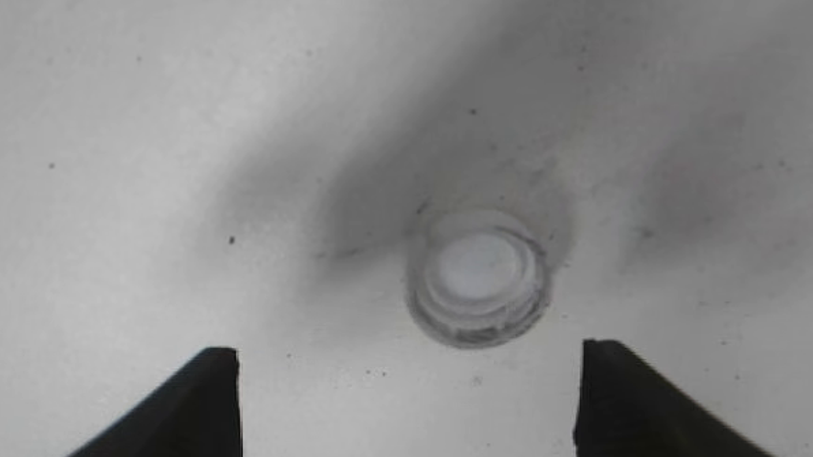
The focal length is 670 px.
In gripper terms, how much left/right and up/down until the tool tip points at the white cap at (479, 278)?
Correction is 15 millimeters right and 9 millimeters up.
Tell me how much farther the gripper must advance to line up with the white cap at (479, 278).
Around 29 millimeters to go.
